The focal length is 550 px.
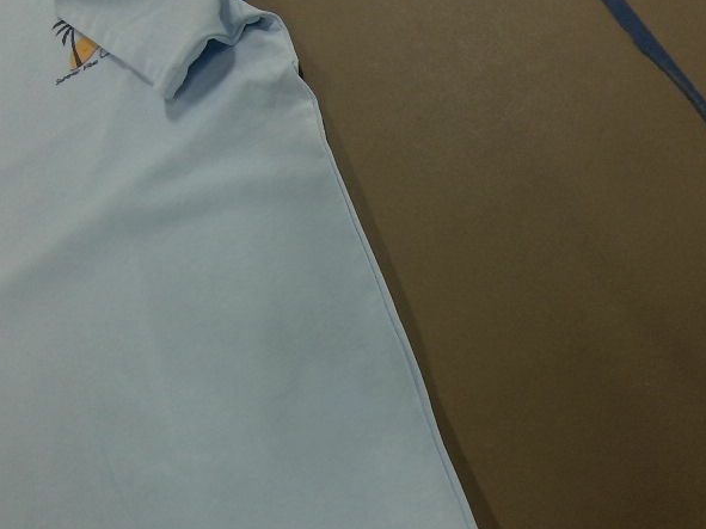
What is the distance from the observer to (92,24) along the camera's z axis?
43.6 cm

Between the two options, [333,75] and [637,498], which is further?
[333,75]

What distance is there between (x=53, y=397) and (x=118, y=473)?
0.229 ft

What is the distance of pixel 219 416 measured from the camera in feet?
1.00

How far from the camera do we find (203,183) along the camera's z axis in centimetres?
35.6

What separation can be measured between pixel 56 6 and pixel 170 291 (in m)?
0.29

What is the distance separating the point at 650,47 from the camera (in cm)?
28.6

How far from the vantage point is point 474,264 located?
285 millimetres

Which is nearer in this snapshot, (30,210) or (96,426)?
(96,426)

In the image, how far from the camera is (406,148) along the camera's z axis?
31.8cm

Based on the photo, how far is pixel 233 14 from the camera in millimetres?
381

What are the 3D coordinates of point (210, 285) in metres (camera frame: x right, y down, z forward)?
(-0.084, 0.013, 0.330)

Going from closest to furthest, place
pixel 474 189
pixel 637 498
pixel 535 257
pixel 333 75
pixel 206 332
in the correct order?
pixel 637 498 < pixel 535 257 < pixel 474 189 < pixel 206 332 < pixel 333 75

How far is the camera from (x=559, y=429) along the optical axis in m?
0.25

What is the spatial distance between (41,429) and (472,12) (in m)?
0.36

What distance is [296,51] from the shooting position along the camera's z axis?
36.6 centimetres

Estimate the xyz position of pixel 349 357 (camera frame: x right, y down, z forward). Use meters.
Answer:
(-0.002, 0.049, 0.292)

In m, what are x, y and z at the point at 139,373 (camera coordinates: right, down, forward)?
(-0.126, 0.064, 0.328)

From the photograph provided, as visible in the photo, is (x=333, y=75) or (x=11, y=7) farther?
(x=11, y=7)

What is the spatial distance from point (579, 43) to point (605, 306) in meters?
0.15

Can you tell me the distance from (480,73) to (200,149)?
0.18 m

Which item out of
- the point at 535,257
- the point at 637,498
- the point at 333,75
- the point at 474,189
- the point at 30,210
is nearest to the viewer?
the point at 637,498

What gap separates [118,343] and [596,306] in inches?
10.62
